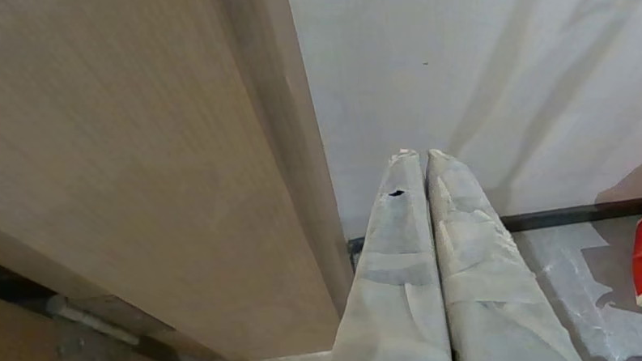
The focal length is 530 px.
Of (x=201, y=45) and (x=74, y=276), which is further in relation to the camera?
(x=74, y=276)

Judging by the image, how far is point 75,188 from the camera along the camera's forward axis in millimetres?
299

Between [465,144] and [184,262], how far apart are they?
34.8cm

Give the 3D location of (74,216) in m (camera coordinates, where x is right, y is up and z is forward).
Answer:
(-0.146, -0.022, 0.331)

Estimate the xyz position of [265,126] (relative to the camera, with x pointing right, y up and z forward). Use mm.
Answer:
(-26, 26, 258)

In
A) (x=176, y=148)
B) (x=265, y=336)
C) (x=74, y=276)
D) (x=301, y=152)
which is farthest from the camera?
(x=265, y=336)

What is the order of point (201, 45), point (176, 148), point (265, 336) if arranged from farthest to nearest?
point (265, 336) > point (176, 148) > point (201, 45)

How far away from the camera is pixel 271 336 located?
2.138 feet

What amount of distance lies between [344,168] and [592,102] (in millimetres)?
286

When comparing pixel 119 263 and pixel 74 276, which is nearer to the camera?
pixel 119 263

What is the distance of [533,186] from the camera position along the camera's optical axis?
28.22 inches

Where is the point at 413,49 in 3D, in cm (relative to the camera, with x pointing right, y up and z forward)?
(8.1, 11.3, 45.3)

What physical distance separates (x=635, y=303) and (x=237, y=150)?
0.744m

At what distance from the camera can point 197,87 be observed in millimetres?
228

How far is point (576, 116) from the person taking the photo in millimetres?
565

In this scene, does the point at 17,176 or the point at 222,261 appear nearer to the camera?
the point at 17,176

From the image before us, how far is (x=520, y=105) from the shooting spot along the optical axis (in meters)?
0.538

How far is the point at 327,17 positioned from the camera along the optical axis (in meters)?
0.415

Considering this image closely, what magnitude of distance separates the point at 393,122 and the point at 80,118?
0.356 metres

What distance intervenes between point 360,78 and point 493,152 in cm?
23.0

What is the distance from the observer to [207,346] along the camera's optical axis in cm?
66.8

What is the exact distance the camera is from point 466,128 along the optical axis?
569mm

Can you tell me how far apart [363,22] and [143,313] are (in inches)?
14.79
